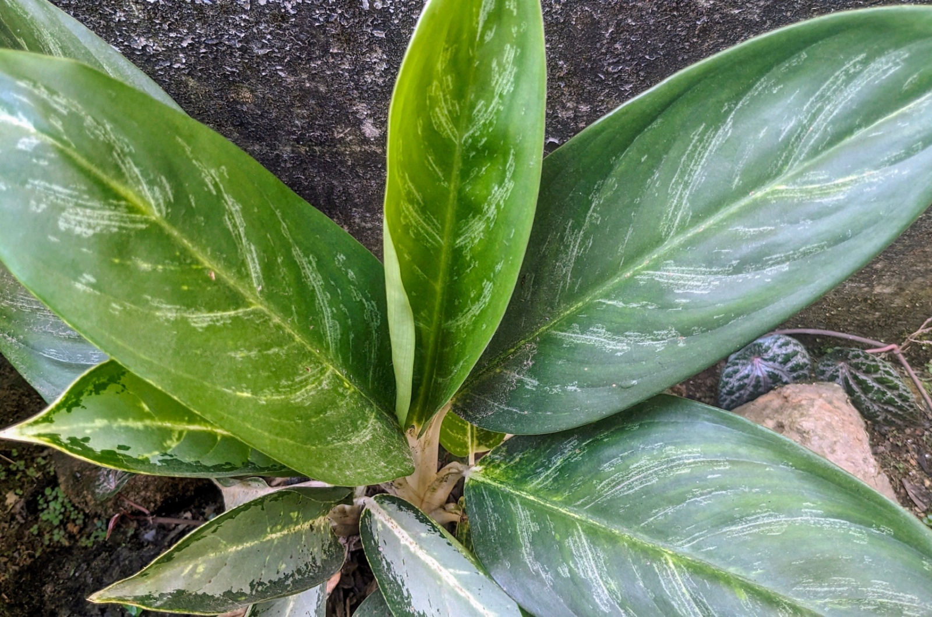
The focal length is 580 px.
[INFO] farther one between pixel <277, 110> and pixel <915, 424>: Pixel <915, 424>.
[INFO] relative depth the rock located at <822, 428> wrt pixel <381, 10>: 4.7 centimeters.
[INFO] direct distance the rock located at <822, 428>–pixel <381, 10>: 28.1 centimeters.
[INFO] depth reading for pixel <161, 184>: 14.1 centimeters.
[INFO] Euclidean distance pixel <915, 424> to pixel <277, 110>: 40.2 centimeters.
